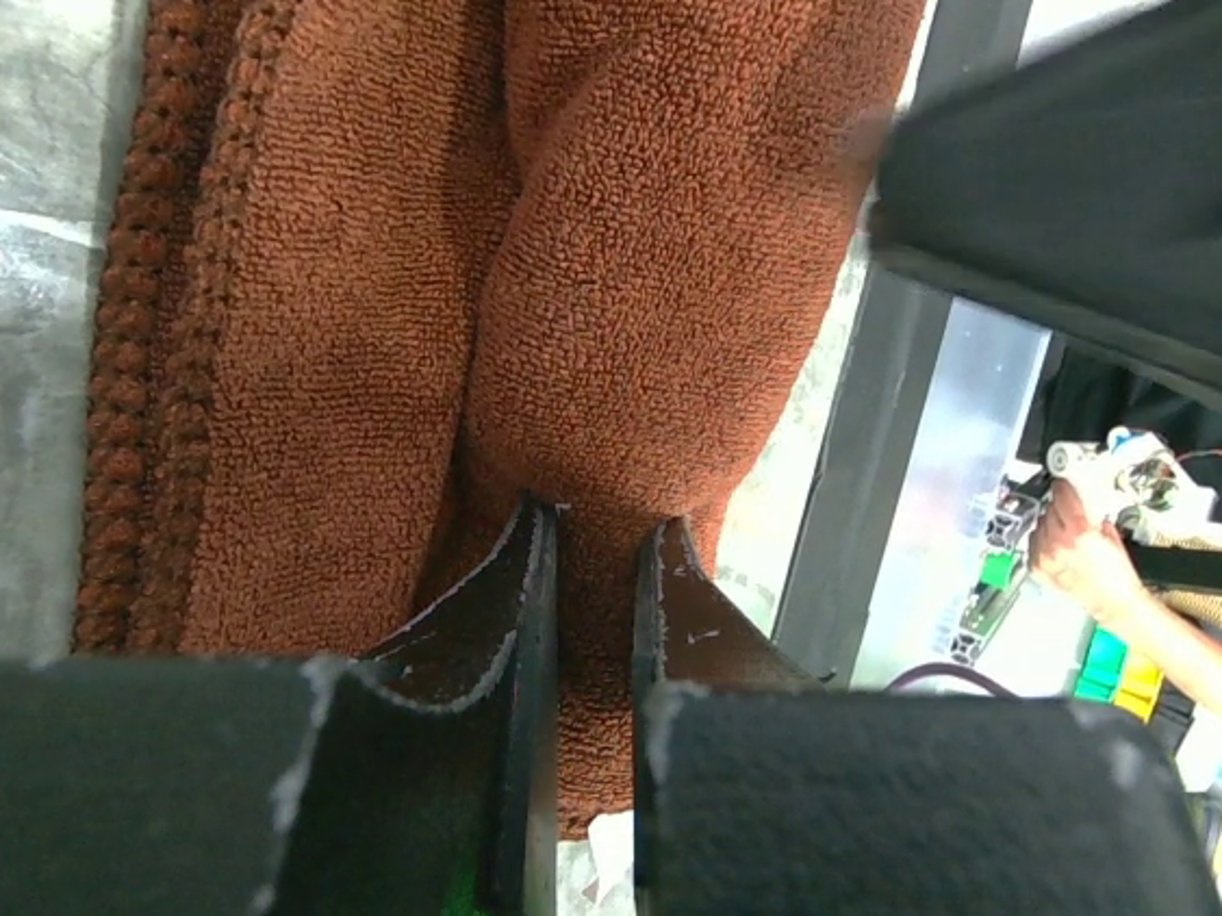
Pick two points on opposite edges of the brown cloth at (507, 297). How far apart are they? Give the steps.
Actual span: about 9.3 cm
Edge pixels: (126, 170), (789, 391)
Span in the image = sqrt((789 - 126)^2 + (391 - 170)^2) = 699 px
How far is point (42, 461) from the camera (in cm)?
9.7
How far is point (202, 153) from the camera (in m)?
0.099
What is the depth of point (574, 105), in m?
0.112
